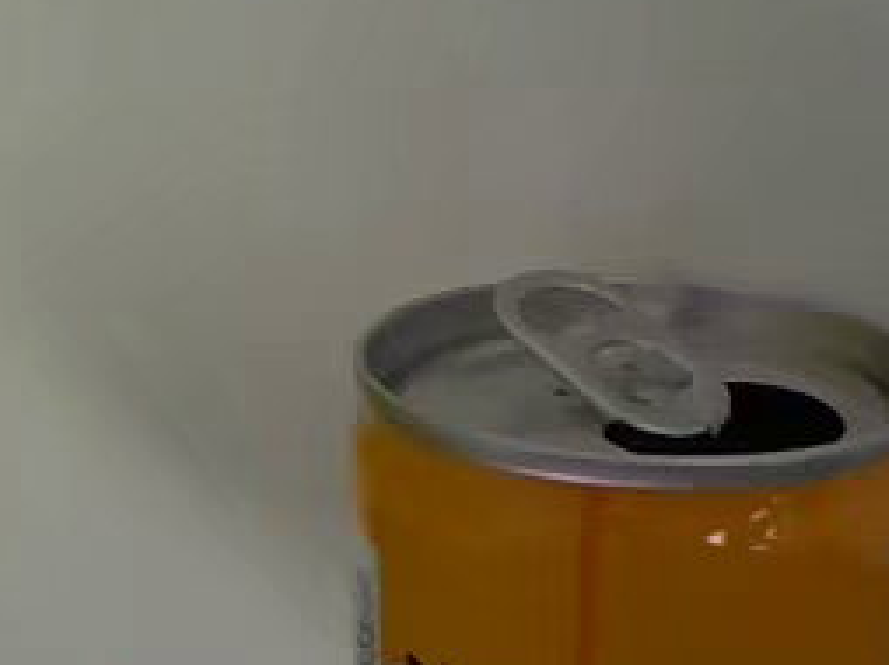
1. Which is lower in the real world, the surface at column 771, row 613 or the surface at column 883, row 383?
the surface at column 883, row 383
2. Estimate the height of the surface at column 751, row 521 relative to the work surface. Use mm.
around 46 millimeters
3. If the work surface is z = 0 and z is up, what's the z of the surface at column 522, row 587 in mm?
around 53 millimeters
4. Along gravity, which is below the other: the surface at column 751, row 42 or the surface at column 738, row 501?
the surface at column 751, row 42
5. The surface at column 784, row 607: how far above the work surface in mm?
around 44 millimeters
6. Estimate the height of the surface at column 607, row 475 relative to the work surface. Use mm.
around 51 millimeters
